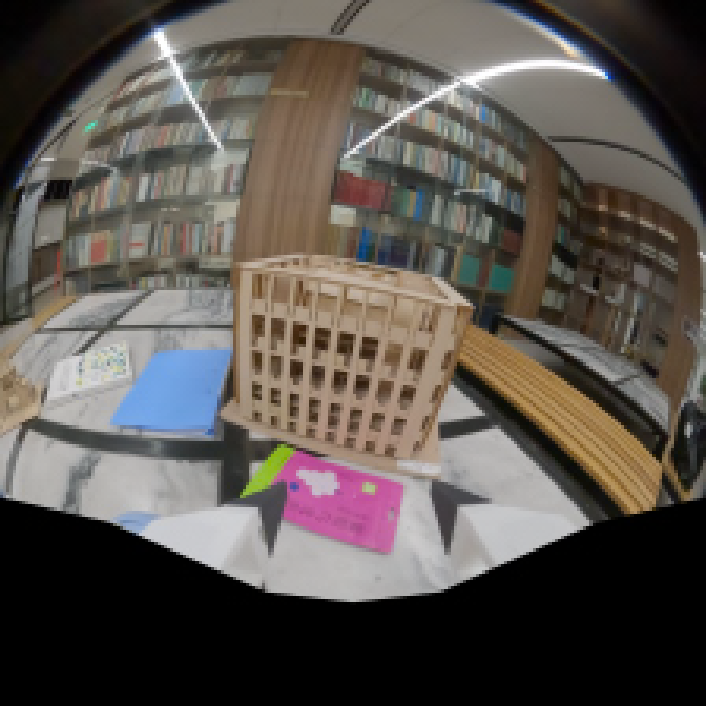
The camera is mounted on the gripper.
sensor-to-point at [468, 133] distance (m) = 1.92
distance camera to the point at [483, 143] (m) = 2.01
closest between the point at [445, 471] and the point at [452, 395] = point at [445, 471]
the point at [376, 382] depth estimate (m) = 0.38
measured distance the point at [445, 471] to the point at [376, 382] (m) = 0.21
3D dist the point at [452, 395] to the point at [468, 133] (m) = 2.85
